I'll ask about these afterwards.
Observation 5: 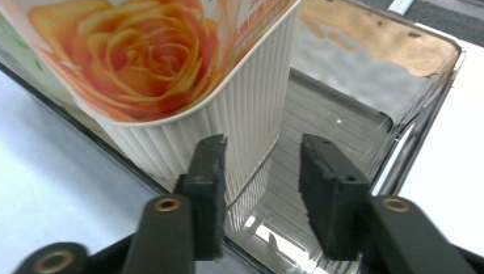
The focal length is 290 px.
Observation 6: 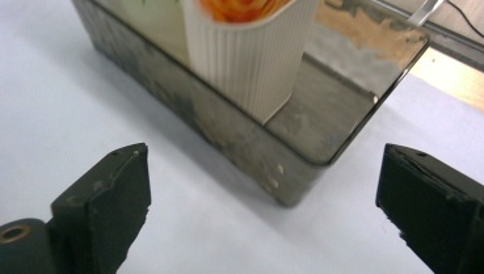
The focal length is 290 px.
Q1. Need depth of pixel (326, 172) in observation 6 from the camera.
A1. 231 mm

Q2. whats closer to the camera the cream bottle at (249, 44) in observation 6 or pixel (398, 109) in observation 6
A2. The cream bottle at (249, 44) in observation 6

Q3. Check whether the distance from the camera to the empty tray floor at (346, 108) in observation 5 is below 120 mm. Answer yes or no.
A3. No

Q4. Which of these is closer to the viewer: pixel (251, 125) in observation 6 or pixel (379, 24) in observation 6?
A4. Pixel (251, 125) in observation 6

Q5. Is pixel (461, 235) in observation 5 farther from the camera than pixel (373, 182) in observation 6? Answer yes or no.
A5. No

